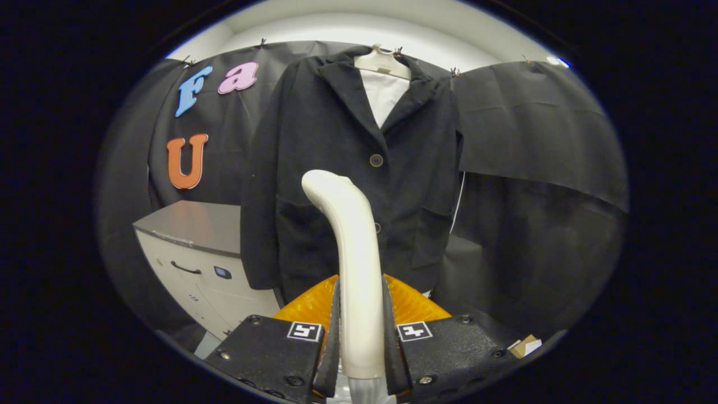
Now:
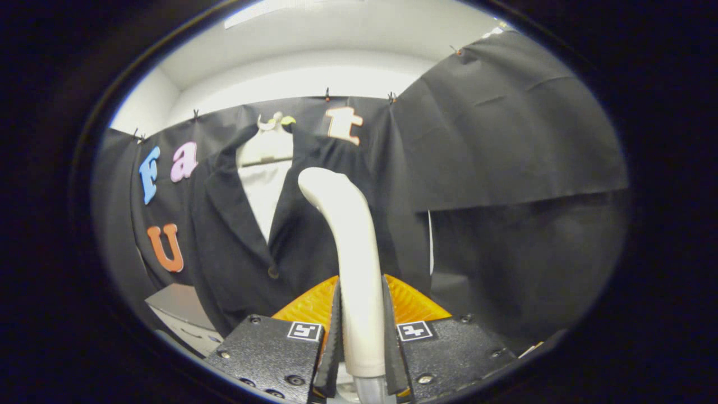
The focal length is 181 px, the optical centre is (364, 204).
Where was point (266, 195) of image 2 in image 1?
[383, 95]
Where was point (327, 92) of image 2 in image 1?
[400, 50]
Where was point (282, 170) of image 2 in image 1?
[400, 83]
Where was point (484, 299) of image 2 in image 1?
[493, 269]
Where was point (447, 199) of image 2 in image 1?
[490, 165]
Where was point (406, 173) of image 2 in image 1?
hidden
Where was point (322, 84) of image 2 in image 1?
[396, 42]
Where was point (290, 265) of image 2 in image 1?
[395, 159]
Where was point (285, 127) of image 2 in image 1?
[398, 57]
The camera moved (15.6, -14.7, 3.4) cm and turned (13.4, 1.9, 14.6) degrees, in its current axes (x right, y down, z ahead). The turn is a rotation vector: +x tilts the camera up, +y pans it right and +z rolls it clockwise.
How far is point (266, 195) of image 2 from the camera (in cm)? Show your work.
In image 1: (383, 95)
Lens distortion: too large to triangulate
Depth ≈ 29.8 cm
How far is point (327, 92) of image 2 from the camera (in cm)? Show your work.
In image 1: (400, 50)
Lens distortion: too large to triangulate
Depth ≈ 84.0 cm
